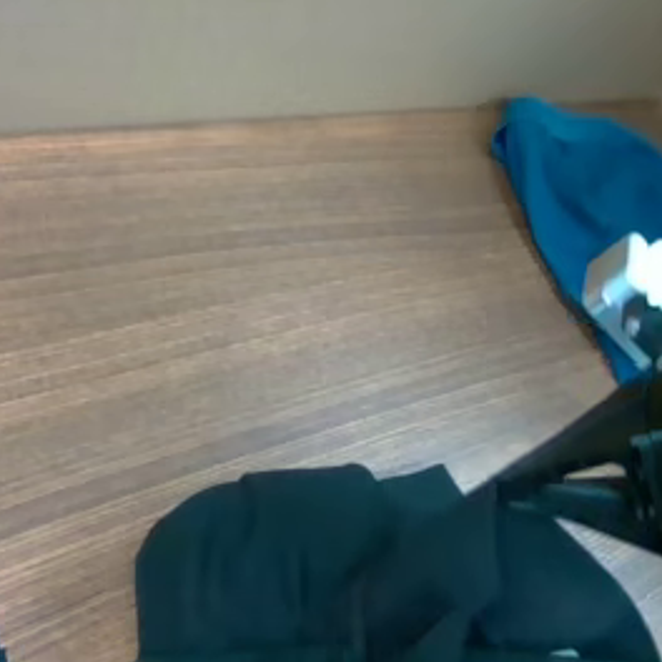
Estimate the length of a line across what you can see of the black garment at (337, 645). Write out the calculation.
Physical size ≈ 23.2 cm
Edge pixels: (141, 647), (650, 642)
Size in pixels = √((650 - 141)² + (647 - 642)²) = 509 px
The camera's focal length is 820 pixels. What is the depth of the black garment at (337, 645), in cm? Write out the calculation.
Depth = focal length × physical size / size in pixels = 820 × 23.2 / 509 = 37.4 cm
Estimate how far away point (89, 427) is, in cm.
40.4
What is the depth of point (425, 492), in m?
0.468
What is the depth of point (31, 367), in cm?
40.6
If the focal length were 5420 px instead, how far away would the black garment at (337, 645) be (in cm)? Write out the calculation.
Depth = focal length × physical size / size in pixels = 5420 × 23.2 / 509 = 247.0 cm
